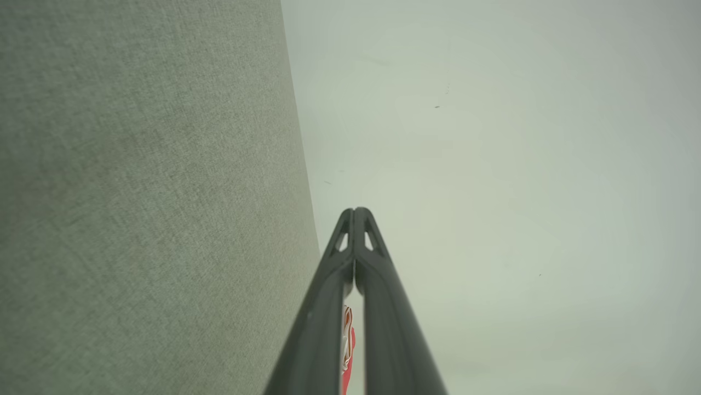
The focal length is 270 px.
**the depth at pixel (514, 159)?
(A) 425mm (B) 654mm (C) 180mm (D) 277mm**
(A)

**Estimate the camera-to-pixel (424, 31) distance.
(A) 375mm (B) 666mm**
(A)

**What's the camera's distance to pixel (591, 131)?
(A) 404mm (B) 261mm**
(A)

